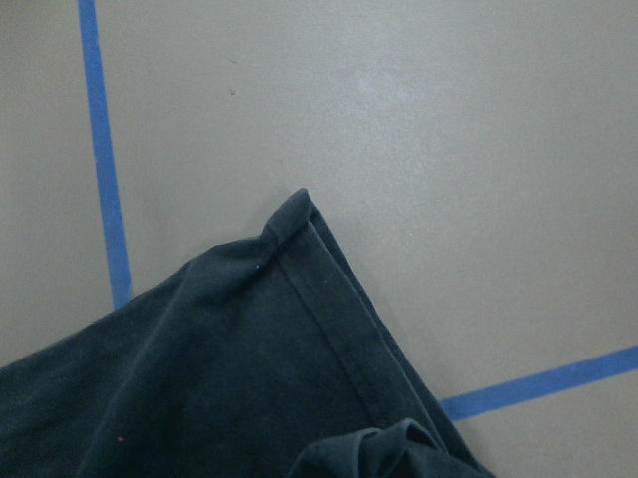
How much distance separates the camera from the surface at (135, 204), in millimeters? 238 millimeters
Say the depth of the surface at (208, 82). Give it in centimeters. 26.1 centimeters
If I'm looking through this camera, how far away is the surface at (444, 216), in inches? 9.3 inches
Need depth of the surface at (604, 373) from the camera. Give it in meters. 0.210 meters
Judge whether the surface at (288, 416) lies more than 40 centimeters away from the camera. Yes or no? no
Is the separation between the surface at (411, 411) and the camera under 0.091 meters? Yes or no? no
